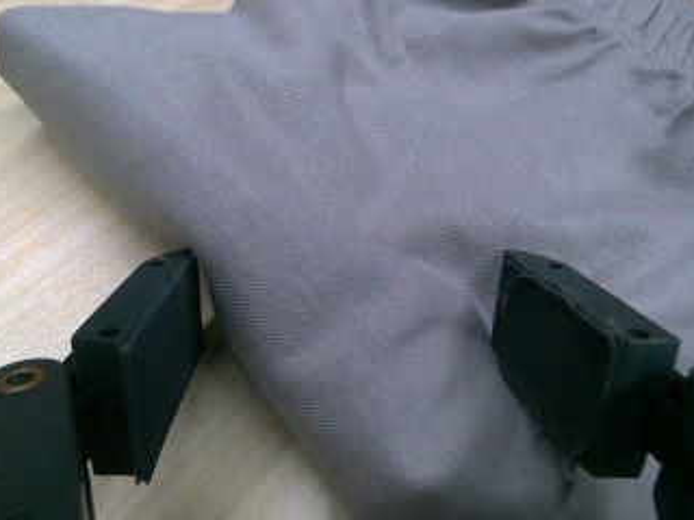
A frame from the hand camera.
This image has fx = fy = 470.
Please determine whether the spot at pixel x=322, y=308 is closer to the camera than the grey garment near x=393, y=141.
yep
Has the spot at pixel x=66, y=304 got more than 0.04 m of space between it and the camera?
yep
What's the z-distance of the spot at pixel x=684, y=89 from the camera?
roughly 0.164 m
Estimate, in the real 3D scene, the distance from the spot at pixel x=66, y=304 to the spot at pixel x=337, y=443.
roughly 0.068 m
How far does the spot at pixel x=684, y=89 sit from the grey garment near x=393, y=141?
roughly 0.113 m
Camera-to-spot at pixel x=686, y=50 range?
roughly 0.174 m
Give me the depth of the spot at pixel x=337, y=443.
roughly 0.079 m
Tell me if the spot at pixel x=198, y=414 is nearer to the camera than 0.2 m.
yep
